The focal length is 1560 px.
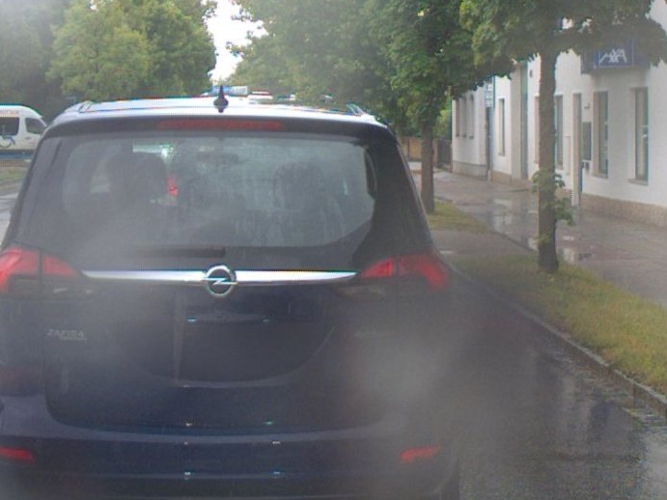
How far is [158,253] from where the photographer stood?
5.15 meters

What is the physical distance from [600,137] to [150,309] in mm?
27802

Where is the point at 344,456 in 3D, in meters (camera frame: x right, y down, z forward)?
(0.03, 0.64, 5.19)

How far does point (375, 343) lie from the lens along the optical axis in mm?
5208

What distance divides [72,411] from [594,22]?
11.9 meters

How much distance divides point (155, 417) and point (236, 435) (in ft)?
0.90

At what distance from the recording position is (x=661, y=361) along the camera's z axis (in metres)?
9.88

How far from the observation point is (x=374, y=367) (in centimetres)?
525

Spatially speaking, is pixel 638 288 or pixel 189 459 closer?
pixel 189 459

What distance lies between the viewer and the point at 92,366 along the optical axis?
514 cm

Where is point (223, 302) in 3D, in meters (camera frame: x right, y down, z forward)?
(-0.36, 0.16, 5.17)

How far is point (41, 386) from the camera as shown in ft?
17.0

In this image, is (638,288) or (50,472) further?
(638,288)

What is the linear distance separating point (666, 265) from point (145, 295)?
46.9ft

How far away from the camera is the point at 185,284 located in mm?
5213

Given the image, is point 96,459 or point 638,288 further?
point 638,288

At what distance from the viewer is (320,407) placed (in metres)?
5.17

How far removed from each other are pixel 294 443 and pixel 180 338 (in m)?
0.51

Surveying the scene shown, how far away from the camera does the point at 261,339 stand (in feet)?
17.2

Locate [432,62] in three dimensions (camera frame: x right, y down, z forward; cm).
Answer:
(177, -320, 2773)

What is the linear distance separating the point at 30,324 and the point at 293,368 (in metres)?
0.88
